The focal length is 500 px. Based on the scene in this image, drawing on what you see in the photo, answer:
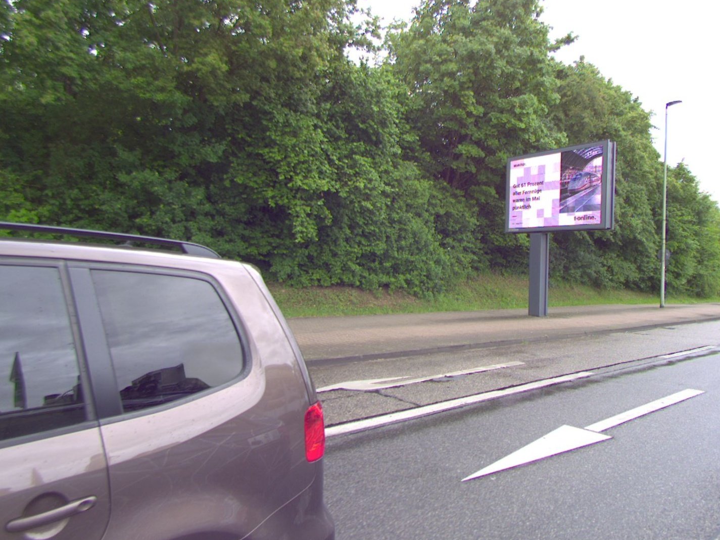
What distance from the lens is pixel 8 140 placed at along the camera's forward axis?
52.4 ft

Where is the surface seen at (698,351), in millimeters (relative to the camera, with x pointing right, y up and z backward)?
(7404, -1707, -10727)

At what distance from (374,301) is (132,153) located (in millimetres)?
9418

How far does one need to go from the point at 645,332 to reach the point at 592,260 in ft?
52.2

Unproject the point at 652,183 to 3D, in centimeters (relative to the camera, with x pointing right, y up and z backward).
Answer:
(1912, 546, -3235)

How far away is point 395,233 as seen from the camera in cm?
1918

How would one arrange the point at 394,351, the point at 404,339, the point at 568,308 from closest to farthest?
the point at 394,351, the point at 404,339, the point at 568,308

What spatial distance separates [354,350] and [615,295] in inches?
1049

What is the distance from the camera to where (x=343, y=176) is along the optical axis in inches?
630

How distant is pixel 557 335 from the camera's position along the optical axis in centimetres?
1297

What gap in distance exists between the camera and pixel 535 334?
12601 mm

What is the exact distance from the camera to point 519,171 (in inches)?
729

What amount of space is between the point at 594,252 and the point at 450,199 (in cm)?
1398

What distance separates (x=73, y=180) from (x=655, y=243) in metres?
31.9

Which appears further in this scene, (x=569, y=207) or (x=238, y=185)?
(x=569, y=207)

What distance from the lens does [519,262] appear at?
27.2 meters

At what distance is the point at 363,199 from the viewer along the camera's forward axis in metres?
16.9

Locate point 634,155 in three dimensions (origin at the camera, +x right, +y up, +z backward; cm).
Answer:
(1594, 635, -2866)

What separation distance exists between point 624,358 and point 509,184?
34.1 ft

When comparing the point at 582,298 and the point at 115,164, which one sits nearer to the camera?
the point at 115,164

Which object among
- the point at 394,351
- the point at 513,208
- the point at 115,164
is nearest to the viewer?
the point at 394,351

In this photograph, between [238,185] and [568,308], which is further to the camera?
[568,308]

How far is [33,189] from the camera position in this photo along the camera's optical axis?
50.2 feet
